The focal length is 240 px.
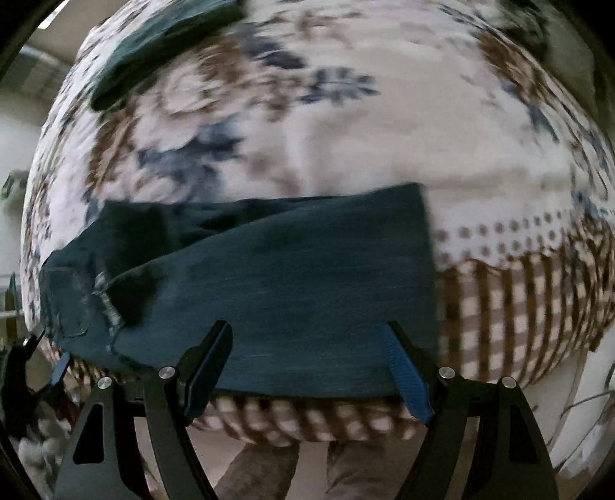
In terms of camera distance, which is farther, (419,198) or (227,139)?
(227,139)

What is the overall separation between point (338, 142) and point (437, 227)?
123 mm

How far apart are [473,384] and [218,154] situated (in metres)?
0.30

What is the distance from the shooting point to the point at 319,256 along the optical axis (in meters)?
0.17

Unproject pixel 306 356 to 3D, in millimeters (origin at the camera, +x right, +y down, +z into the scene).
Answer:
(0, 70, 161)

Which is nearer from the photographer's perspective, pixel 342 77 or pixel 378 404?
pixel 378 404

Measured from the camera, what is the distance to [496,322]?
0.14 metres

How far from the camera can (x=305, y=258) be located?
0.17 m

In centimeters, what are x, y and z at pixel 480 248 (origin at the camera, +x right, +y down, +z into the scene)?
(14.9, -1.0, 16.0)

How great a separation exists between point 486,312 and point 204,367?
200 millimetres

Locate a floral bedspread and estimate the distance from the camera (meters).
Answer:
(346, 127), 0.205 meters

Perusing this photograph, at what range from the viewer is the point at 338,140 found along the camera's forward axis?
8.16 inches

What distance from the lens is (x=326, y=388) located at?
0.15m

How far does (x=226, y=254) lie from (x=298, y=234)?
2.47 inches

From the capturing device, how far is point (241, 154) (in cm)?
23.4

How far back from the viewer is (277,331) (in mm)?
170

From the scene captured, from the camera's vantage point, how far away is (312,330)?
0.17 m
